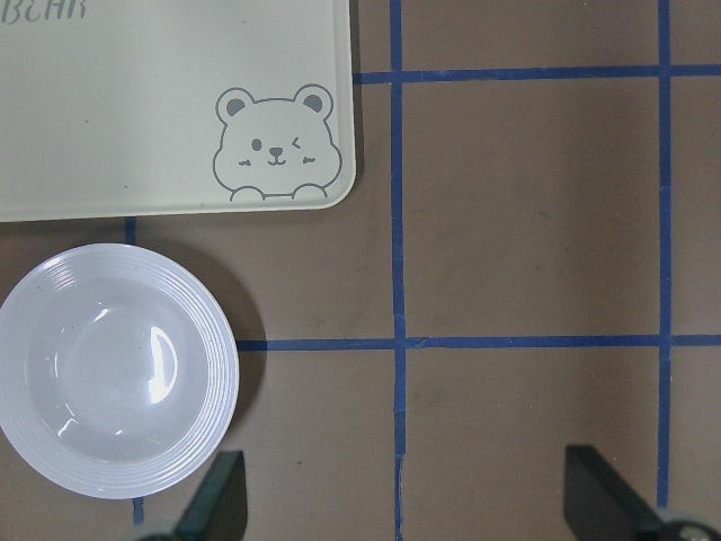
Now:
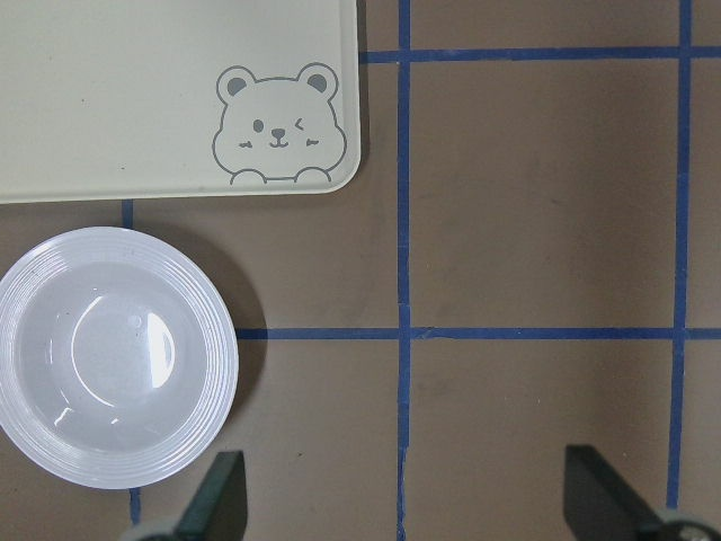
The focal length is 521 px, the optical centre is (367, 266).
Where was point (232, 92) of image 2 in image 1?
[231, 113]
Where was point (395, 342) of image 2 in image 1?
[391, 351]
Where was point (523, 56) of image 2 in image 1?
[510, 76]
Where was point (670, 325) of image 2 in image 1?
[657, 332]
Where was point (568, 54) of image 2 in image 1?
[553, 74]
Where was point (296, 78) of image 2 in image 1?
[293, 98]
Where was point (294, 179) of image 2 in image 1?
[292, 196]
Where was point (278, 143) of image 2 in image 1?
[276, 161]
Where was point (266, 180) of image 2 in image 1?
[264, 197]
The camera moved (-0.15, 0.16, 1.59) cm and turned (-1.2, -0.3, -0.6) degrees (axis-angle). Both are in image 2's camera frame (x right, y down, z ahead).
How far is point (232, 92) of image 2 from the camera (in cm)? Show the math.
In image 1: (231, 113)
Lens distortion: small
Without the rotation = (231, 113) rotated by (1.2, 0.3, 0.6) degrees = (235, 100)
Disparity in y = 100 - 92 = 8 px, too small to triangulate
Estimated depth: about 44.6 cm
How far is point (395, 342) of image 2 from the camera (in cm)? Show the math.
In image 1: (391, 351)
Lens distortion: small
Without the rotation = (391, 351) rotated by (1.2, 0.3, 0.6) degrees = (393, 340)
Disparity in x = 393 - 395 = -2 px, too small to triangulate
Estimated depth: about 45.9 cm
